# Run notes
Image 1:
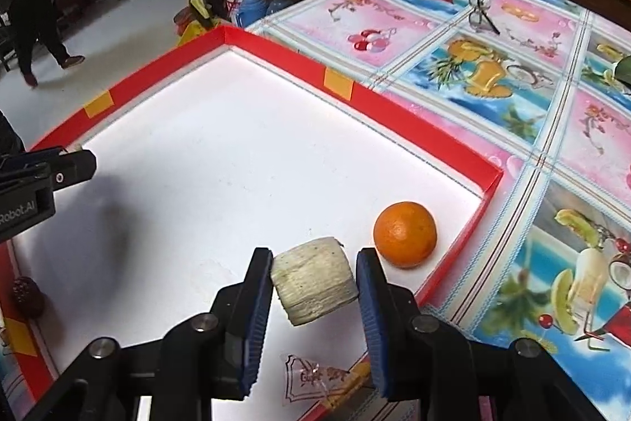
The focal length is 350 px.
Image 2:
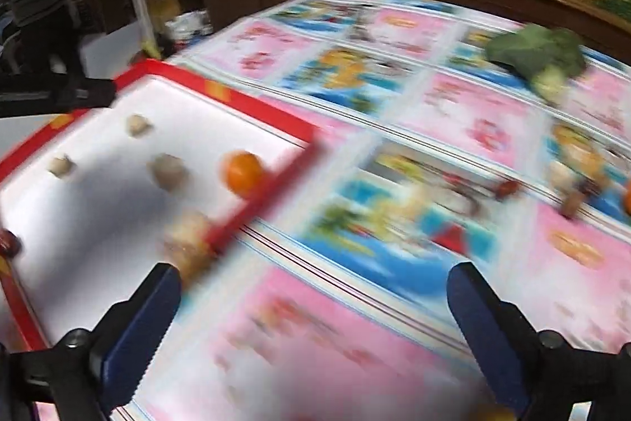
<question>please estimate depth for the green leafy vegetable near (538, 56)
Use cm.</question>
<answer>It's about 30.5 cm away.</answer>
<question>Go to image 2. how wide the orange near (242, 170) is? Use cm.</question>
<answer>About 3.0 cm across.</answer>
